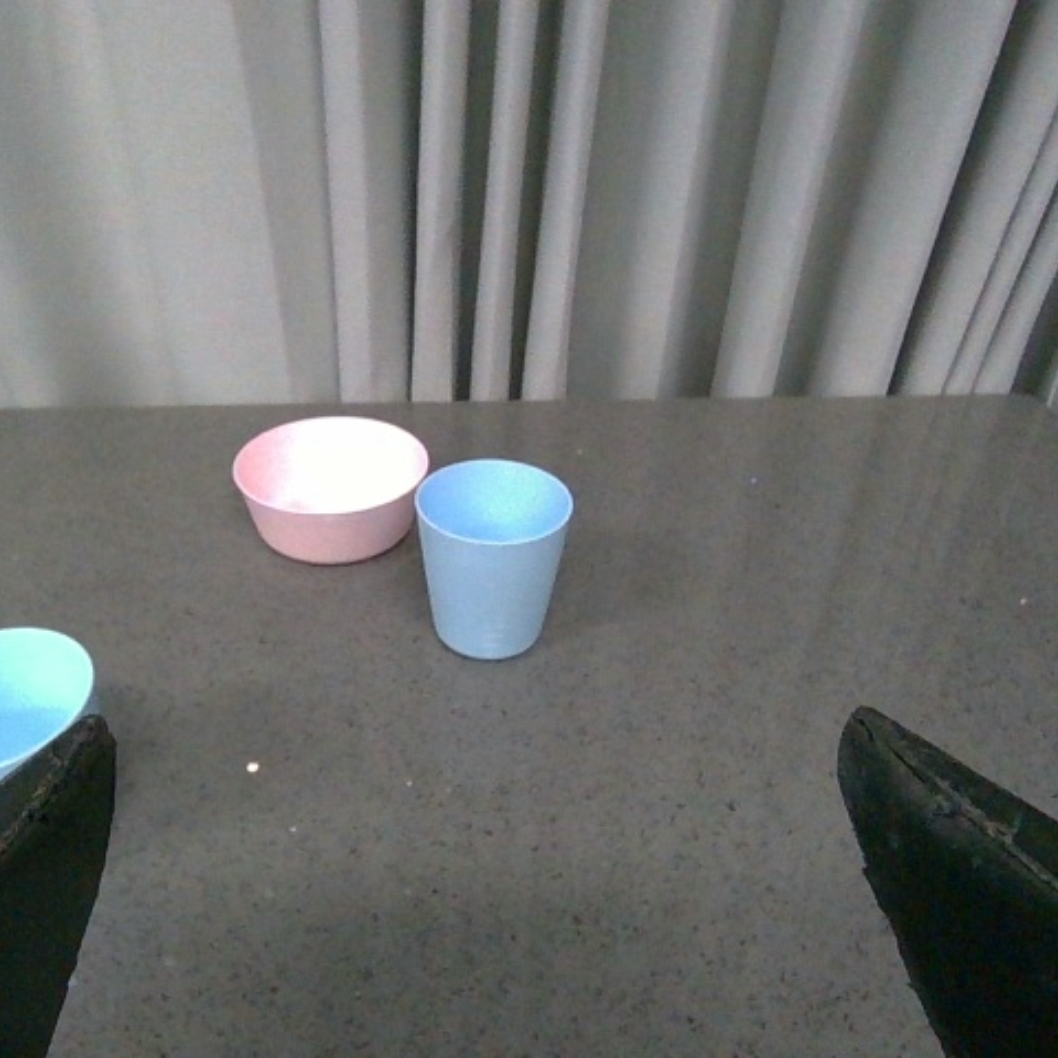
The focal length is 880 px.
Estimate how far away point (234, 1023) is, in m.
0.301
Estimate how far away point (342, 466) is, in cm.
59.9
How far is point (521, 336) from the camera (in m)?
0.706
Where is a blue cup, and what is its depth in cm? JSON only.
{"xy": [492, 516], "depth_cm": 47.2}
